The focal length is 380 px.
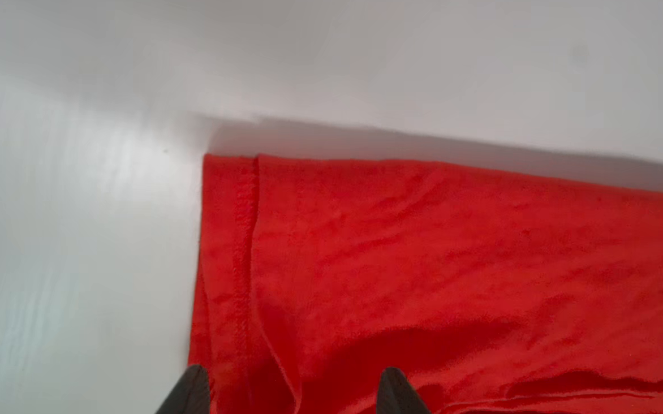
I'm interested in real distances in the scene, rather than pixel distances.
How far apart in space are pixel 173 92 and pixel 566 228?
0.164 meters

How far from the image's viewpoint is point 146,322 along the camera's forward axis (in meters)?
0.157

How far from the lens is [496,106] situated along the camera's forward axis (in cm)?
14.0

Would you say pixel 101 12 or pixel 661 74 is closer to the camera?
pixel 101 12

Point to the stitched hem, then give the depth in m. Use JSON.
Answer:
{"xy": [240, 249], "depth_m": 0.143}

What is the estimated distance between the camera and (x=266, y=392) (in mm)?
183

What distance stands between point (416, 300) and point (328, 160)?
0.255ft

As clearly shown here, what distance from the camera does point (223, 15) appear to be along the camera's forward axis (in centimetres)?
10.4

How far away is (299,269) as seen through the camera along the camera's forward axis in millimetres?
155

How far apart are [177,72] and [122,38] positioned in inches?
0.70

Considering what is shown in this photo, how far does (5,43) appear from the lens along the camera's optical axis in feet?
0.307

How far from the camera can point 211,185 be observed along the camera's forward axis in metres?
0.127

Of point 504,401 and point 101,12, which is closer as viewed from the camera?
point 101,12

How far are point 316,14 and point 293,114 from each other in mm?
30

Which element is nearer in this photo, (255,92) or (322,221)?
(255,92)

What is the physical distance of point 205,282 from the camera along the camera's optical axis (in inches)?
5.82

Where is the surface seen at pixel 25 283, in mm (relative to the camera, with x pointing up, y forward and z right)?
(-28, 134, -118)

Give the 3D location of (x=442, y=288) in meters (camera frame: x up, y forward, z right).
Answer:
(-0.032, 0.177, 0.046)
